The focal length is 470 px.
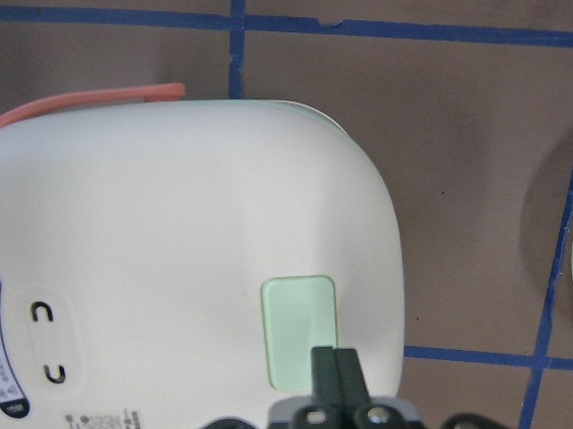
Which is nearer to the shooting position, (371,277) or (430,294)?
(371,277)

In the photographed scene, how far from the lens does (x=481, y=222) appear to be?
0.34m

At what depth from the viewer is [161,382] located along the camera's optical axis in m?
0.17

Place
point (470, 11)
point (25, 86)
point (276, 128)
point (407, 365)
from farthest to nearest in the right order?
point (407, 365)
point (25, 86)
point (470, 11)
point (276, 128)

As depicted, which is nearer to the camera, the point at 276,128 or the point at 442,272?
the point at 276,128

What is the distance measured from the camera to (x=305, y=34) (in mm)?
314

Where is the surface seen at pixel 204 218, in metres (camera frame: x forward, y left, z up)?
(0.158, 0.027, -0.001)

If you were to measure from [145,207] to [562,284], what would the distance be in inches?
12.48

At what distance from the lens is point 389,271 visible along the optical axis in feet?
0.56

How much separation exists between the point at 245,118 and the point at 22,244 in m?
0.09

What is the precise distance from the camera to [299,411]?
11.8 cm

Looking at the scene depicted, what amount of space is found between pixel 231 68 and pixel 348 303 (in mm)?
216

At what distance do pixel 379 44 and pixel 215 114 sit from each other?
188 millimetres

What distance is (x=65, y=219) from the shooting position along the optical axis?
0.16 m

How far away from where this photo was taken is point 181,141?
0.16 metres

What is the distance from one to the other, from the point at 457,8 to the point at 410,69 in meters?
0.05

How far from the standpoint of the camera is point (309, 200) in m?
0.16

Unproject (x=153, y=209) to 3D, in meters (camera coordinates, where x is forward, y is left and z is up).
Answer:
(0.159, 0.044, 0.002)

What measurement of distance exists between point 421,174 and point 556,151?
9.3 cm

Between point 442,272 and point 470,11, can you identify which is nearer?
point 470,11

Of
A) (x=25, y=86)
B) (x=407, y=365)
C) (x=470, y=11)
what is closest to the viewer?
(x=470, y=11)

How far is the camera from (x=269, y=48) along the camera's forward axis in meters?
0.32

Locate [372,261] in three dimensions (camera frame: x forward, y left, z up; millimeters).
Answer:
(165, -30, -16)
